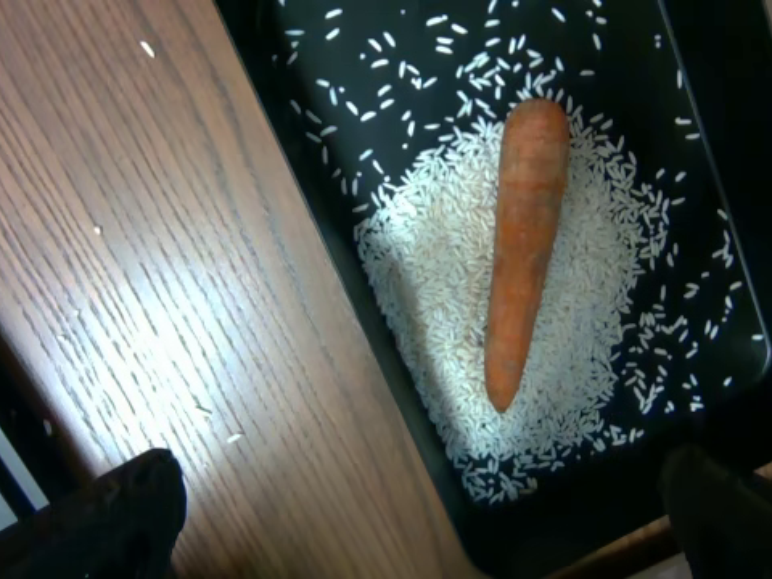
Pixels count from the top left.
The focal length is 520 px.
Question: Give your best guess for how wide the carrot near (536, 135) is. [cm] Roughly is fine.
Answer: That'd be about 2 centimeters.

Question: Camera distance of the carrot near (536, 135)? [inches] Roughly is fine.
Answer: I'd estimate 8 inches.

